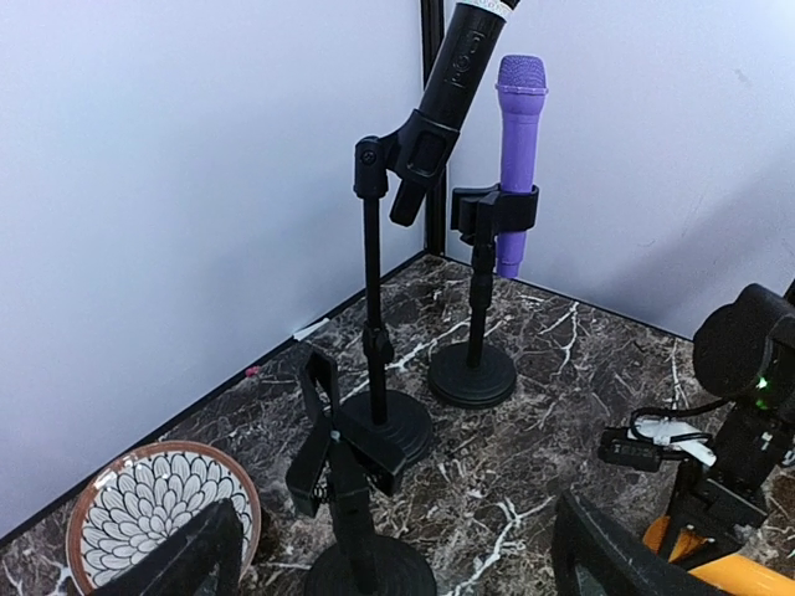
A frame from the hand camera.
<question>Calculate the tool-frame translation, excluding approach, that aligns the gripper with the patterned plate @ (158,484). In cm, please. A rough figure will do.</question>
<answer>The gripper should go 24 cm to the left and 24 cm down.</answer>
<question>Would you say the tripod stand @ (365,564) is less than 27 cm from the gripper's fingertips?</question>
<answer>yes</answer>
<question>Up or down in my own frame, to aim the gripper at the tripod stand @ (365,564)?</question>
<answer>For pointing at the tripod stand @ (365,564), the required vertical shift in the end effector's frame is down.</answer>
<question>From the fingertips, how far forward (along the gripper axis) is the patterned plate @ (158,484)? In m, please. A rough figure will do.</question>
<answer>About 0.20 m.</answer>
